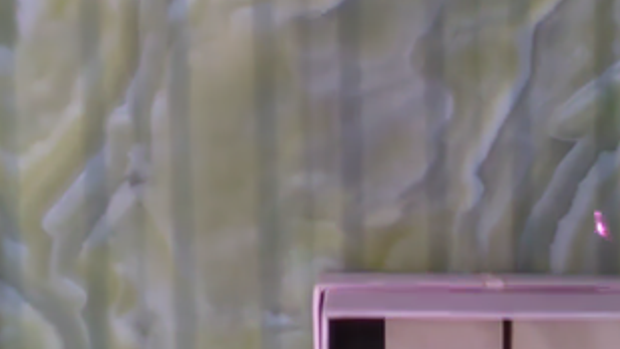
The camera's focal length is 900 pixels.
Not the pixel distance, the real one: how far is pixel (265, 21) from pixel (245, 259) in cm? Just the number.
11.2
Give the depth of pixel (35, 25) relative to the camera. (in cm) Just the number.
42.4
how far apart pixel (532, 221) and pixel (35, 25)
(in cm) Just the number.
24.9
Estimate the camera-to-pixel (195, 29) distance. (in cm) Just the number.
42.2
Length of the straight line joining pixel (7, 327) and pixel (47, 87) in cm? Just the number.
11.4
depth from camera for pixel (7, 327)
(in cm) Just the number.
43.6
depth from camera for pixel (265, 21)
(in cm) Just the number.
42.1
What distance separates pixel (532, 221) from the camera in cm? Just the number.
42.4
